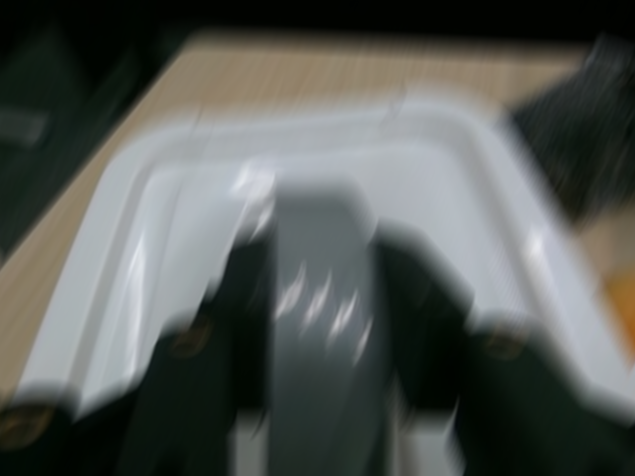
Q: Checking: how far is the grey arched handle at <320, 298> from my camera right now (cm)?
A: 9.1
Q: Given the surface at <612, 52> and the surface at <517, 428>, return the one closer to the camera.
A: surface at <517, 428>
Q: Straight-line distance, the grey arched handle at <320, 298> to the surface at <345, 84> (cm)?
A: 43.0
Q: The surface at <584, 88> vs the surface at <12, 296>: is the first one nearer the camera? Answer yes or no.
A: no
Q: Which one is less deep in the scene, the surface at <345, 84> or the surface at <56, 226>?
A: surface at <56, 226>
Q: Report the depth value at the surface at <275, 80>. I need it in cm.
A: 49.6
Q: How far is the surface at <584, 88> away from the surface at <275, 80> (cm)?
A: 30.7
